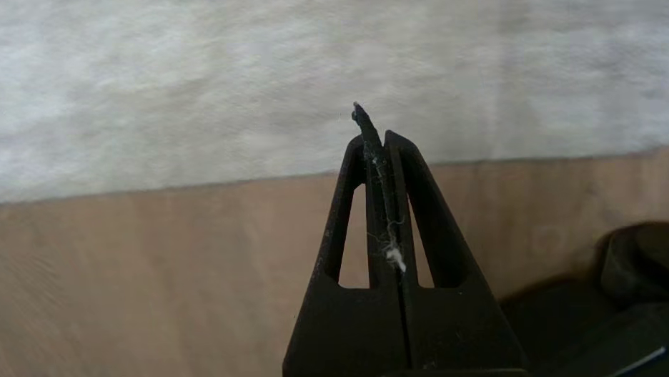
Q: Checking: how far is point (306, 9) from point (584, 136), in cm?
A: Looks like 30.6 centimetres.
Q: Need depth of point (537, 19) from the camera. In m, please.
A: Roughly 0.424 metres.
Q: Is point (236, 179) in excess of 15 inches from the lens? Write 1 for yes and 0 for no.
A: 1
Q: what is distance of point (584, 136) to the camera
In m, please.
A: Roughly 0.467 metres.
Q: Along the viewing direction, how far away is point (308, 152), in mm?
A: It's about 497 millimetres away.
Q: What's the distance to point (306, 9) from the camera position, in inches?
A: Approximately 16.9 inches.
